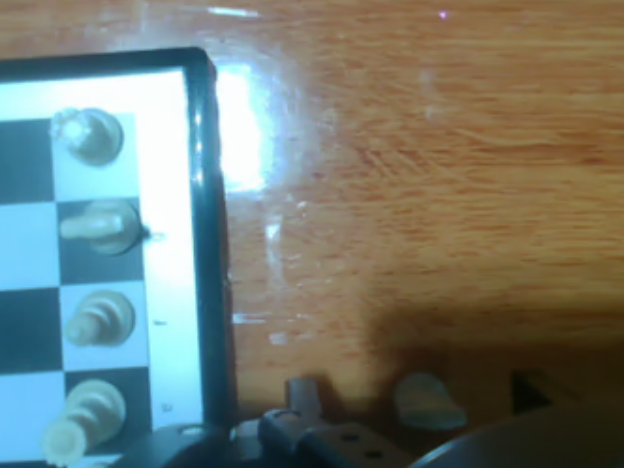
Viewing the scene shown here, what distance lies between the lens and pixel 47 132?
22.4cm

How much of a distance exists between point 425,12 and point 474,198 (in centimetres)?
5.5

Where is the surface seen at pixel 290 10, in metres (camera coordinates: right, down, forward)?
(-0.006, -0.064, 0.240)

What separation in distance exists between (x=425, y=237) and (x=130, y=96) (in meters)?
0.091

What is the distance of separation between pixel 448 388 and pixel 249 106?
3.81 inches

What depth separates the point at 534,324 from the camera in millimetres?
242

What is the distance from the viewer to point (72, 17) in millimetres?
239

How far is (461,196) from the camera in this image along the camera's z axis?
0.241m

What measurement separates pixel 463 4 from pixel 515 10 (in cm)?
1.5

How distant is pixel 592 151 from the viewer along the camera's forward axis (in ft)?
0.793

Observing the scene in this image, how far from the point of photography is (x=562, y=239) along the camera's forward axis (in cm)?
24.2

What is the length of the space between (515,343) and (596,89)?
75 millimetres

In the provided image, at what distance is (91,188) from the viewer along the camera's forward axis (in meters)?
0.224

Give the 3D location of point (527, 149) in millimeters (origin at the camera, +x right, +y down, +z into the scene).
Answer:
(60, -24, 241)

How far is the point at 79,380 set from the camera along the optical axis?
0.737 ft

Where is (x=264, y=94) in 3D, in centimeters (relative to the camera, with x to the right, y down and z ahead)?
(-1.4, -4.0, 24.0)

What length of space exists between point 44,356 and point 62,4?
99 millimetres

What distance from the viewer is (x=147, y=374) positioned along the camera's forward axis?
0.738 feet
